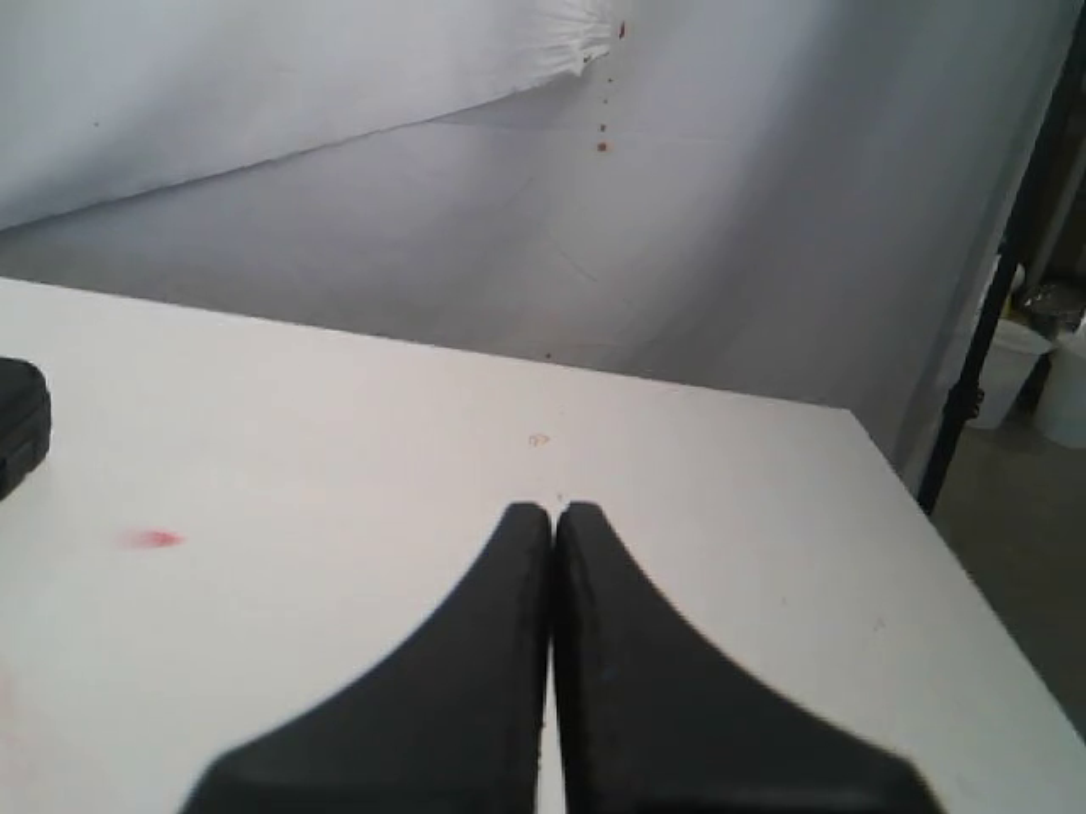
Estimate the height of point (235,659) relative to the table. Its height is 0.000 m.
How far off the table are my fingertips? I'd estimate 0.219 m.
